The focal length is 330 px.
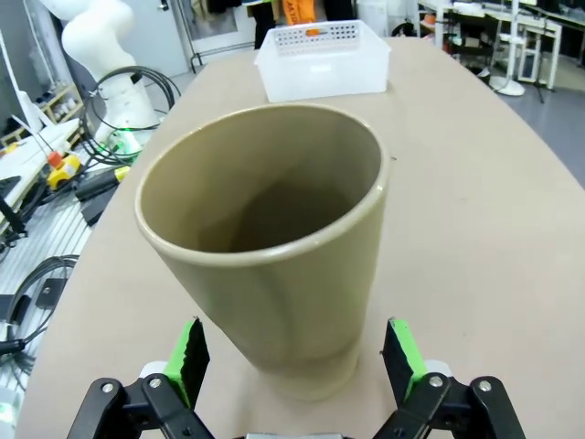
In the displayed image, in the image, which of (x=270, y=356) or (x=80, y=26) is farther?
(x=80, y=26)

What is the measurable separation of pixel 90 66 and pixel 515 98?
295.0 cm

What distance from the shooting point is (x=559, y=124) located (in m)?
1.89

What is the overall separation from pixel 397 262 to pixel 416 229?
1.68 inches

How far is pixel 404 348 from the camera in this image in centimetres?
10.9

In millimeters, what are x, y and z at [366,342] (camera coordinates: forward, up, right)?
(216, -77, 50)

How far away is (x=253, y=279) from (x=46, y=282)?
600 millimetres

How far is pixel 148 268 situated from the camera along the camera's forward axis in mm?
294

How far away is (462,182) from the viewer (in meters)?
0.32

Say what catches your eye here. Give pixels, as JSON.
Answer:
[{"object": "taupe cup", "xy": [275, 238]}]

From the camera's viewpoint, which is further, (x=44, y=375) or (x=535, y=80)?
(x=535, y=80)

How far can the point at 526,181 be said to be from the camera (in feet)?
1.00

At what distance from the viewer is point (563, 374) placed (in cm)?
16.3

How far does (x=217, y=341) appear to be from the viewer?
23.2cm

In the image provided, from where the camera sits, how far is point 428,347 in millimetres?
206

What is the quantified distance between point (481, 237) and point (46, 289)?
0.65 meters

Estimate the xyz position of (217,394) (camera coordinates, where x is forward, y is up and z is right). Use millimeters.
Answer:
(203, -112, -53)

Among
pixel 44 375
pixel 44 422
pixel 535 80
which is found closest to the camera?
pixel 44 422
